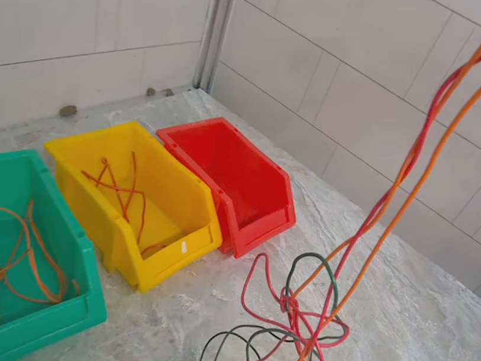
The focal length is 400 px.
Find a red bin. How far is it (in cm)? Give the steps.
Pixel: (264, 221)
Endpoints: (204, 120), (269, 239)
Apparent span = √((269 - 204)² + (239 - 120)²) = 136 px
Physical span ≈ 18.0 cm
Depth = focal length · physical span / apparent span = 400 · 18.0 / 136 = 52.9 cm
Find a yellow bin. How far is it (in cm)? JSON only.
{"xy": [171, 261], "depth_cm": 41.6}
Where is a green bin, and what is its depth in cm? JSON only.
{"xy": [22, 341], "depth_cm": 31.9}
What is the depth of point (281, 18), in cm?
69.3
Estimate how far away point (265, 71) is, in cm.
74.6
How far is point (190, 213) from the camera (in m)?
0.478
